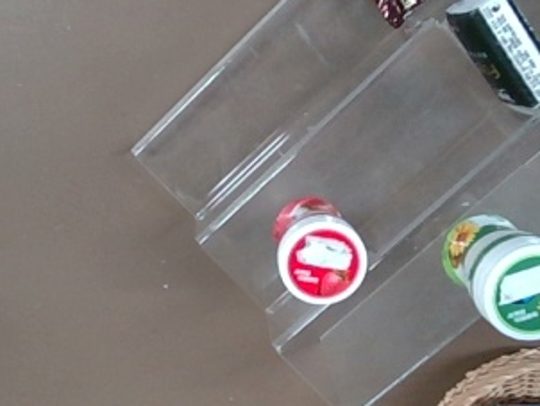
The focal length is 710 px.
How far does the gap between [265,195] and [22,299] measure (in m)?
0.232

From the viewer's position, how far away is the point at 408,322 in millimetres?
534

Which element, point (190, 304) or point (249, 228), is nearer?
point (249, 228)

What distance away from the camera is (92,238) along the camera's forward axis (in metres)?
0.589

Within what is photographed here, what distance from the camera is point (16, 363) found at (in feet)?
2.000

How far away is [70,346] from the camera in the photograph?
0.607m

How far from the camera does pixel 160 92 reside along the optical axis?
56.6 cm

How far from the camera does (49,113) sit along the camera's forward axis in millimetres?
566

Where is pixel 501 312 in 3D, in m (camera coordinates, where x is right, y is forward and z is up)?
(0.116, 0.368, -0.055)

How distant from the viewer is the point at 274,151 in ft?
1.880

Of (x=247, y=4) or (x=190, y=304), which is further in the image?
(x=190, y=304)

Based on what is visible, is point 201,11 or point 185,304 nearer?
point 201,11

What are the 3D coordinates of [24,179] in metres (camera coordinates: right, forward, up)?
(-0.204, 0.577, 0.019)

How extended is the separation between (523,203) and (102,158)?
320 mm

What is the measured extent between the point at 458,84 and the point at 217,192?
20.8 centimetres

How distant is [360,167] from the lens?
58.0 cm

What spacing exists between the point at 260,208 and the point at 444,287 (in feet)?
0.493

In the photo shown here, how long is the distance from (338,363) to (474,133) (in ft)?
0.698

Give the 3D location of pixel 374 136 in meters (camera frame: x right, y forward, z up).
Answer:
(0.083, 0.576, 0.053)

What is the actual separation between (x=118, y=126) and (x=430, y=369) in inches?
13.38

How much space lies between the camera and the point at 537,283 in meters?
0.362
